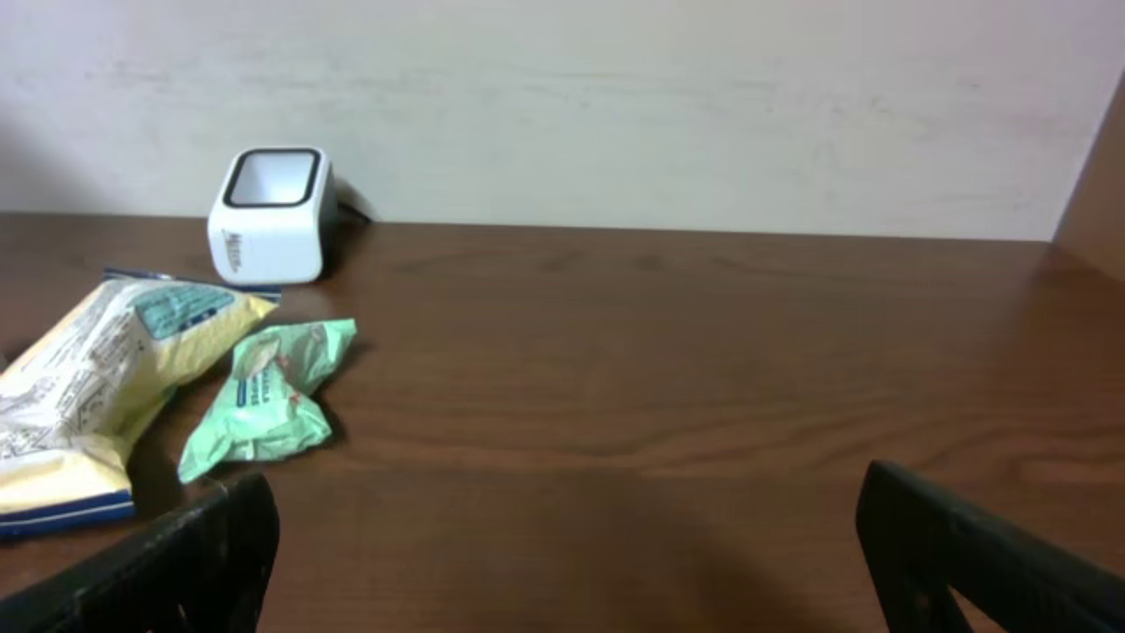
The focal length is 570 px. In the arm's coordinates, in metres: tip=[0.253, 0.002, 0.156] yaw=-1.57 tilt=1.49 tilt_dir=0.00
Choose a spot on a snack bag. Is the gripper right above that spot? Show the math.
Snack bag: pixel (264, 422)
Where the gripper would land: below the image
Error right in the image ≈ -0.155 m
Error up in the image ≈ 0.169 m
Image right, in the arm's axes = (cos(yaw), sin(yaw)) = (cos(-1.57), sin(-1.57)) = (0.001, -1.000)
Image up, in the arm's axes = (-sin(yaw), cos(yaw)) = (1.000, 0.001)
Move = error right × image right + error up × image up = -0.155 × (0.001, -1.000) + 0.169 × (1.000, 0.001) = (0.169, 0.155) m
Goal = tip + move = (0.253, 0.002) + (0.169, 0.155) = (0.422, 0.157) m
Distance to move = √(0.169² + 0.155²) = 0.229 m
Lined up (within 0.02 m)? 0.229 ≥ 0.02, so no
